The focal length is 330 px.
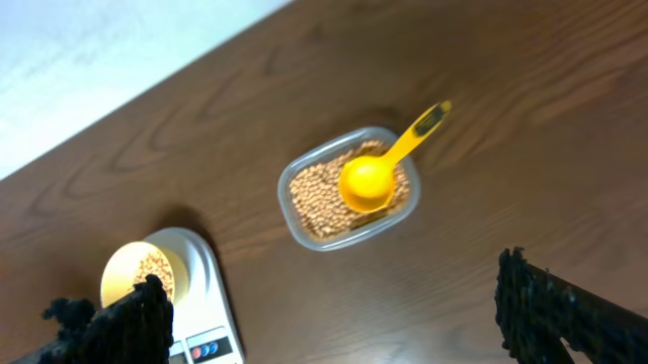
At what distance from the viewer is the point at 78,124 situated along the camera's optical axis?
1.951 ft

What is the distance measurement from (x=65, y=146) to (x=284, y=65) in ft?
1.507

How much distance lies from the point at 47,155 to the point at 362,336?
2.204 ft

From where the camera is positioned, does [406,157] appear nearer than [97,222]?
Yes

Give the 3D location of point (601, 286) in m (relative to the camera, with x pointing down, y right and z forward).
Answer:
(0.116, 0.306, 0.355)

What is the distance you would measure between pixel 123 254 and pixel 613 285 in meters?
0.594

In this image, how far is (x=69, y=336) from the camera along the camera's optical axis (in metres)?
0.066

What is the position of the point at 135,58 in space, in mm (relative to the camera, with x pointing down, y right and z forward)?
(-192, -291, 511)

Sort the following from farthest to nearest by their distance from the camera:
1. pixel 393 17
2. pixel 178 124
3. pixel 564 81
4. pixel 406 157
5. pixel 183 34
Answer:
pixel 178 124
pixel 183 34
pixel 393 17
pixel 564 81
pixel 406 157

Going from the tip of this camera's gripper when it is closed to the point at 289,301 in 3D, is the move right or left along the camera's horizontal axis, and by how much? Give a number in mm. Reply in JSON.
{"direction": "left", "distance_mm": 44}

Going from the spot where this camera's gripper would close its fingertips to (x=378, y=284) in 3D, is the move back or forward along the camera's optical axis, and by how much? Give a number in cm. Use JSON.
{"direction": "forward", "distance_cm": 32.7}

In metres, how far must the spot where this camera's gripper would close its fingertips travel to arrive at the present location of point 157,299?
0.046

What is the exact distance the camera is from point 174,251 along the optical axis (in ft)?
1.533

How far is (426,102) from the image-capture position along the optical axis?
442 millimetres

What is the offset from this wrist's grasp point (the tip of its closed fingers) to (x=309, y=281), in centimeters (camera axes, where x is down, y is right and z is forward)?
(10.3, -1.6, 35.3)

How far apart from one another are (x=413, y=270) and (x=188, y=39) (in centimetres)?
48.2

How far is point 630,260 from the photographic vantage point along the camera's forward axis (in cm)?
35.1

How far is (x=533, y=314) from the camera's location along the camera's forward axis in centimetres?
7.2

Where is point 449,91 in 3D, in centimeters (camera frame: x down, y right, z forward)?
(-11.9, 17.1, 43.7)

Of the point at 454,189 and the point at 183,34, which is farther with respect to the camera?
the point at 183,34

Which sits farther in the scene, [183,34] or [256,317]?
[183,34]

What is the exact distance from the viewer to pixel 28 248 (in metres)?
0.606

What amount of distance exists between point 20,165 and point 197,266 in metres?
0.474

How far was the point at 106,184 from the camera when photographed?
578 millimetres

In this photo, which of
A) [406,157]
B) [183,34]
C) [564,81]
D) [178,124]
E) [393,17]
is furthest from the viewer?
[178,124]

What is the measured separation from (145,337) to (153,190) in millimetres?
517

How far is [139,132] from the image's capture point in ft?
1.886
